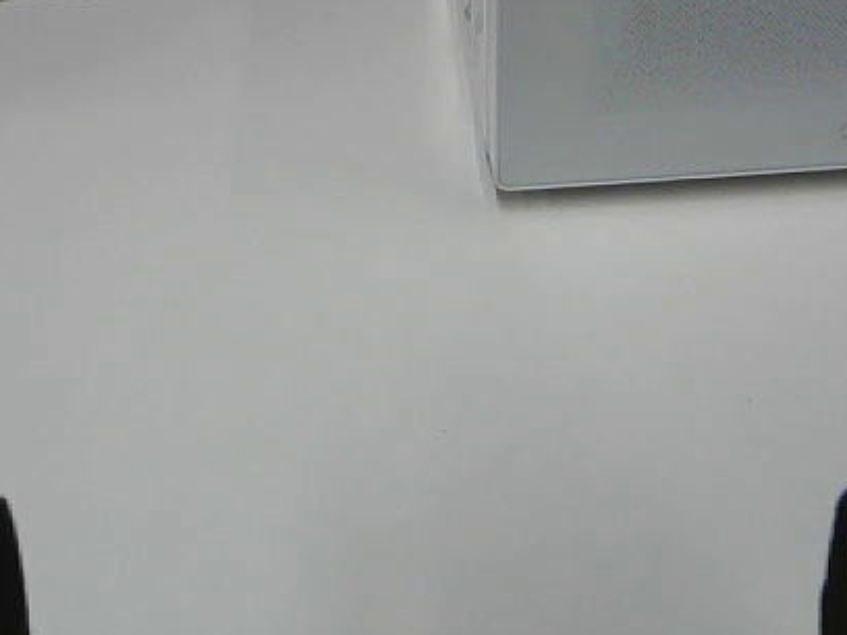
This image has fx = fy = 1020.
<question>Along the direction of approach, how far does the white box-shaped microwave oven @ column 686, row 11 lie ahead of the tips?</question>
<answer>Around 34.1 centimetres to go.</answer>
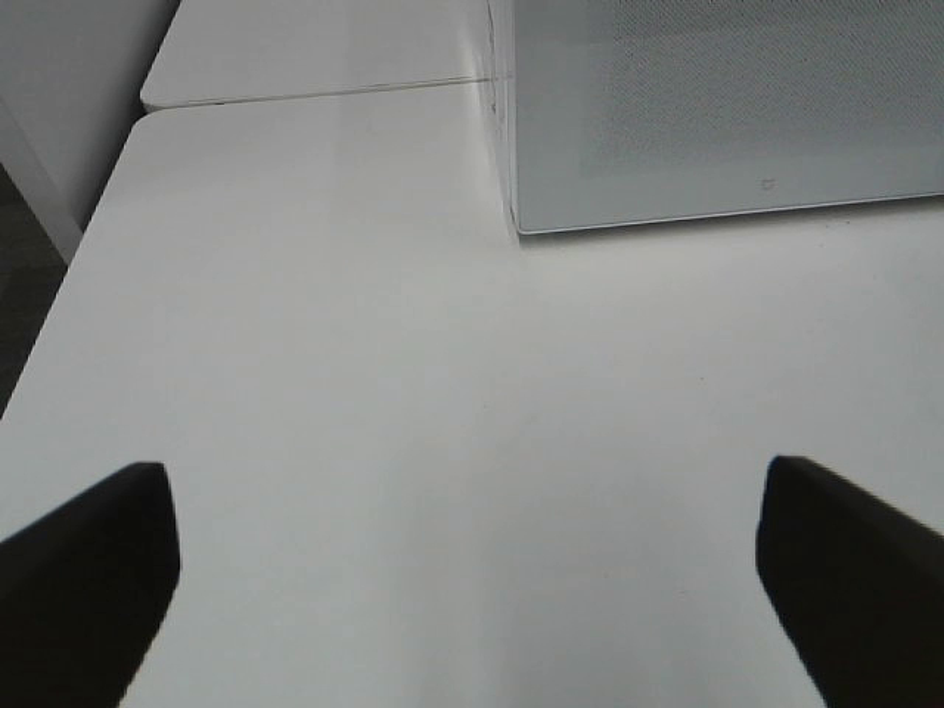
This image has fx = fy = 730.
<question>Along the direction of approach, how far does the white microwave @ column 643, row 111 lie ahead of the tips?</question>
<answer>Around 35.3 centimetres to go.</answer>
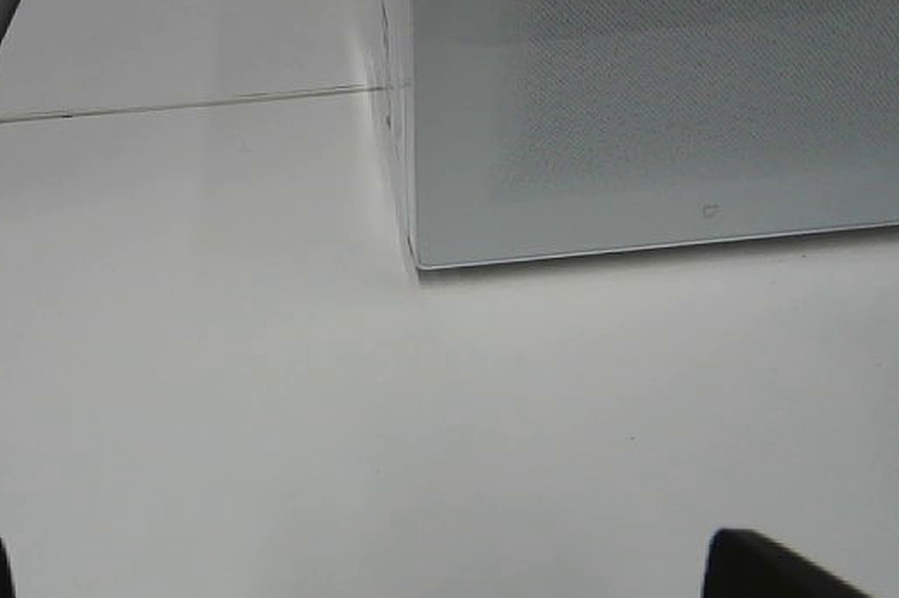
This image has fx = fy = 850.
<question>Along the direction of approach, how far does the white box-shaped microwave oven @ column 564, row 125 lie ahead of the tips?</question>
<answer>Around 35.4 centimetres to go.</answer>
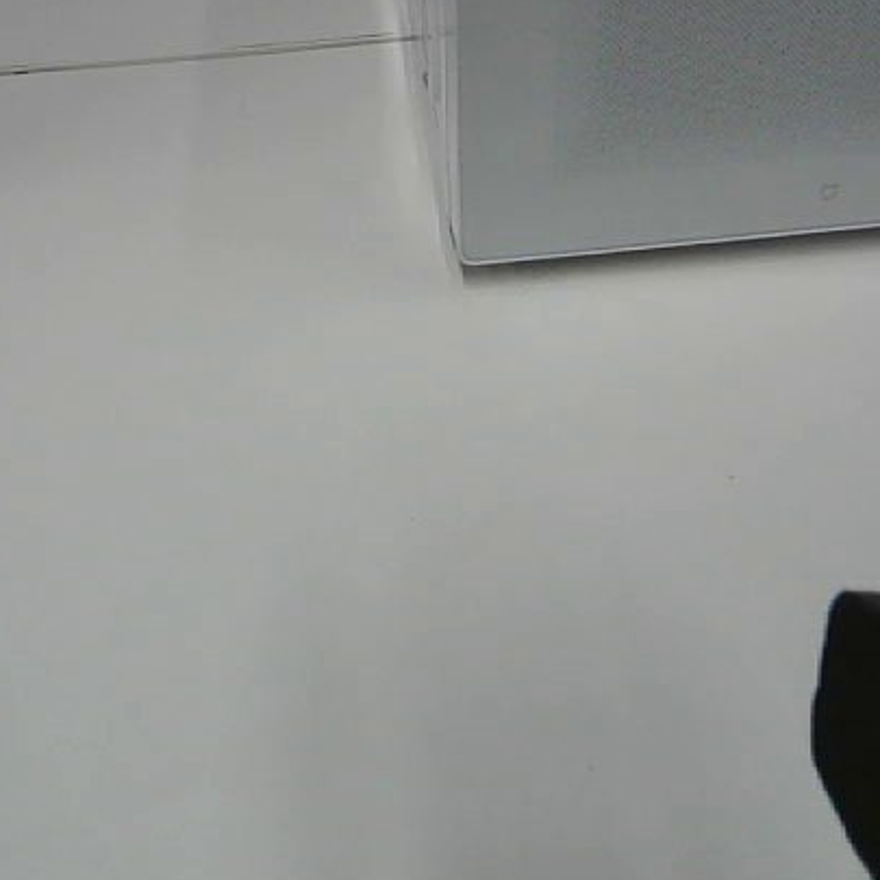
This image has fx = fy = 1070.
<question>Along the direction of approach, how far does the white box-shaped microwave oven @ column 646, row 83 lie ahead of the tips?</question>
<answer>Around 35.3 centimetres to go.</answer>
